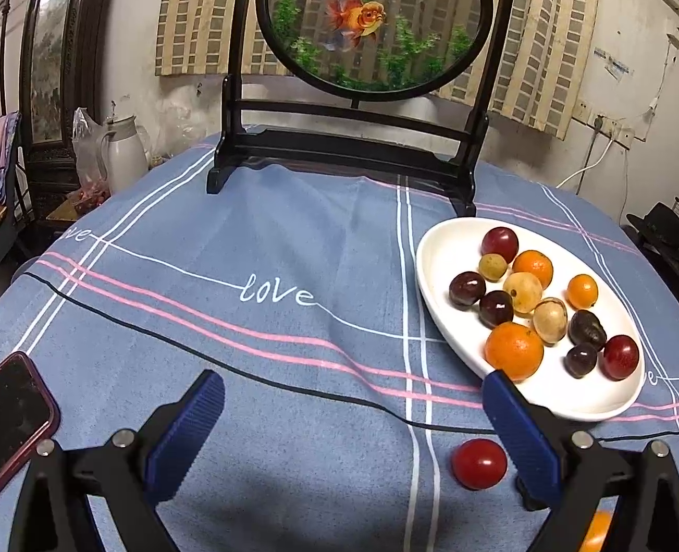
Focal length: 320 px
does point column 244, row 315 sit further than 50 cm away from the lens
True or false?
false
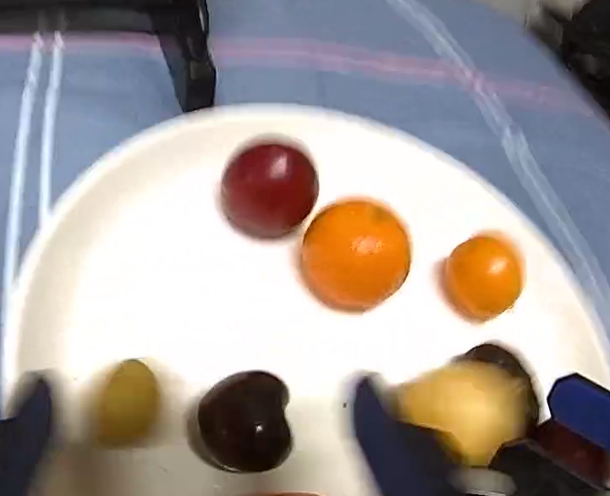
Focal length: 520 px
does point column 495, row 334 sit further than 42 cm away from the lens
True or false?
false
